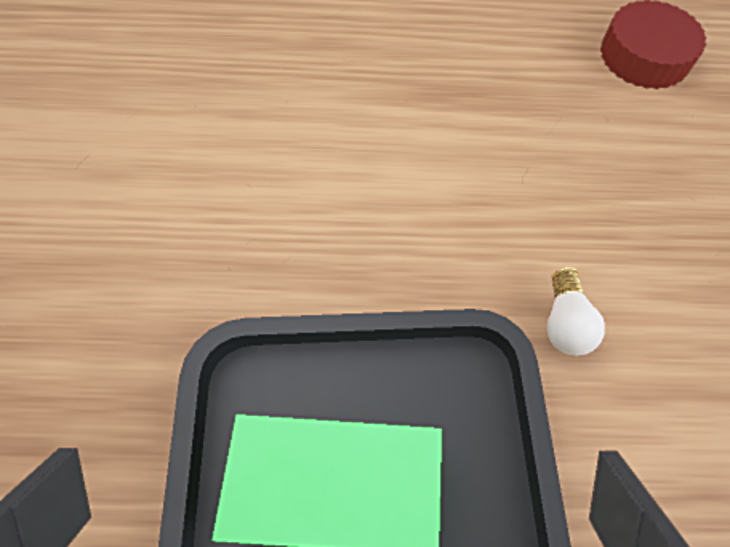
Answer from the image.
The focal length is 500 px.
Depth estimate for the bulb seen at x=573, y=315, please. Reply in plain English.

I'd say 195 mm.

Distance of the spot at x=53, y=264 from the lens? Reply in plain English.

Around 237 mm.

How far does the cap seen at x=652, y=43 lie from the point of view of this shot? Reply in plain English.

Roughly 275 mm.

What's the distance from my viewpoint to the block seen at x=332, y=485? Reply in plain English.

152 mm from the camera.

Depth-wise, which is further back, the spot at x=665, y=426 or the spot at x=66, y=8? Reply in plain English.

The spot at x=66, y=8 is further.

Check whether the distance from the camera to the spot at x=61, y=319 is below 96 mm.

no

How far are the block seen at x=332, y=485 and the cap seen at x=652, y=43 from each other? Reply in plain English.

They're about 285 mm apart.

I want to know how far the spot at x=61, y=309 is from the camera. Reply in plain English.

The camera is 227 mm from the spot at x=61, y=309.

